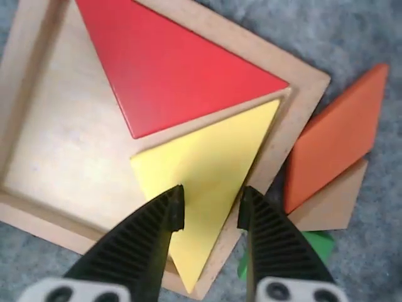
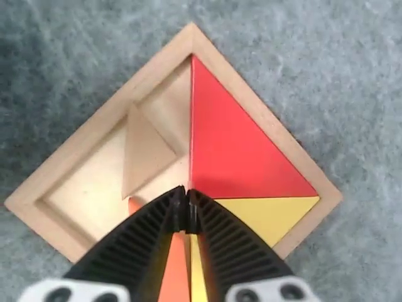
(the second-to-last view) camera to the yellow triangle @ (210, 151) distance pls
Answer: 123mm.
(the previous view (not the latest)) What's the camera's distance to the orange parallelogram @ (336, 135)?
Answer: 120mm.
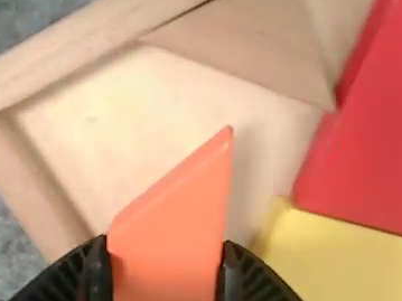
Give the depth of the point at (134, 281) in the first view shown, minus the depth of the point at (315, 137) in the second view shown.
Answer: -76mm.
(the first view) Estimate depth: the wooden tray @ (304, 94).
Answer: 115mm.
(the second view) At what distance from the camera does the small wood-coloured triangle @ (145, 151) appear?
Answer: 139mm.
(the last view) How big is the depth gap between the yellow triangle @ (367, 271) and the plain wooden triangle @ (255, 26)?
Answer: 22mm.
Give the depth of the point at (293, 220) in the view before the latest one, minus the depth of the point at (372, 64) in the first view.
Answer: 31mm.
